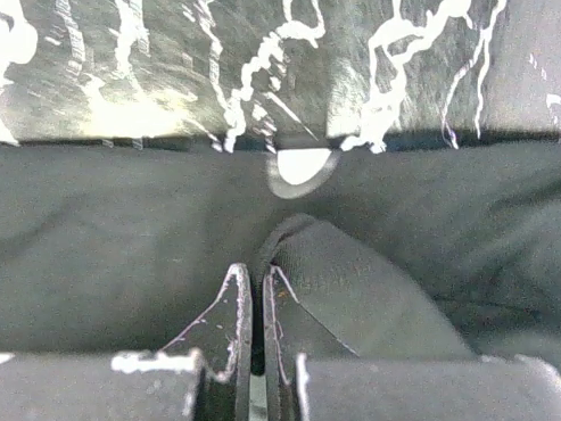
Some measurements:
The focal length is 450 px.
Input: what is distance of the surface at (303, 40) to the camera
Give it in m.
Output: approximately 0.217 m
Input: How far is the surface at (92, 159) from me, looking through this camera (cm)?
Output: approximately 23.2 cm
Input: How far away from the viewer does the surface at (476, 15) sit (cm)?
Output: approximately 21.2 cm
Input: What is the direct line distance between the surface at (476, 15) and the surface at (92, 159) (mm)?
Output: approximately 203 mm
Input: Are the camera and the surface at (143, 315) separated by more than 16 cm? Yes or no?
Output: yes
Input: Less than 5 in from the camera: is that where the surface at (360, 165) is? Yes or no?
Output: no
